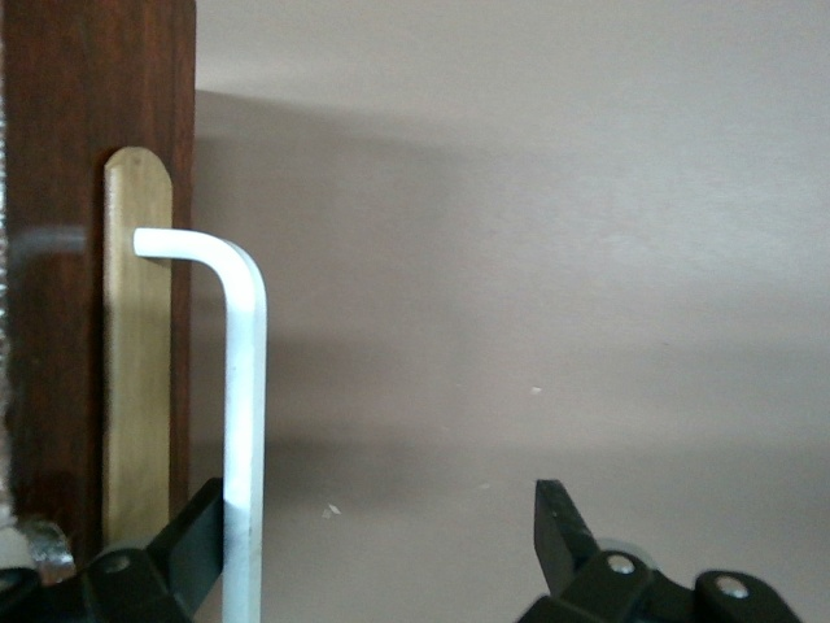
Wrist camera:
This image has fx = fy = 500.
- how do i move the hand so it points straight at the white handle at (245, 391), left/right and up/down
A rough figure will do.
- 3 cm to the left / 5 cm up.
